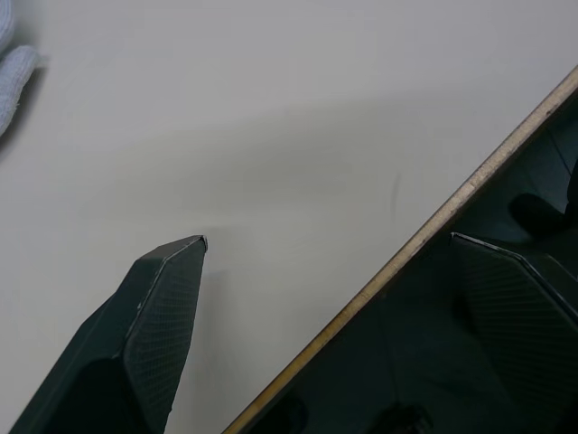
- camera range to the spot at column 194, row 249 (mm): 91
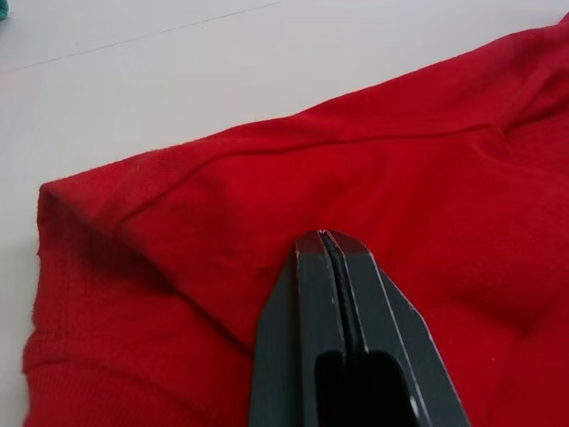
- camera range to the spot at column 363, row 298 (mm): 63
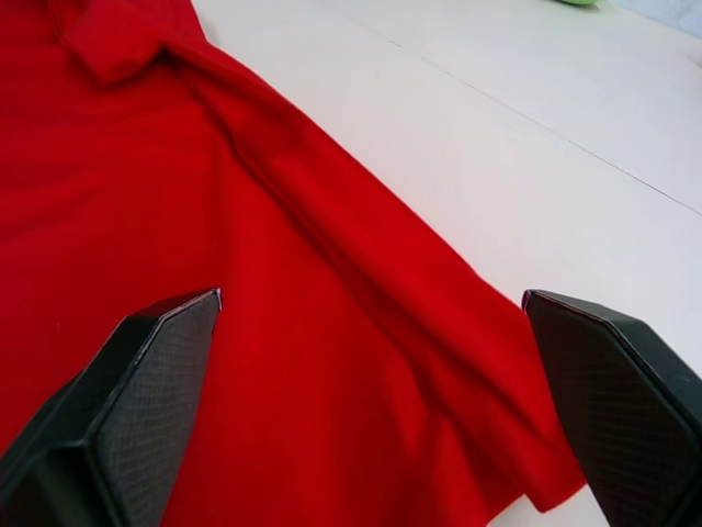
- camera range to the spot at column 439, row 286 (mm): 169
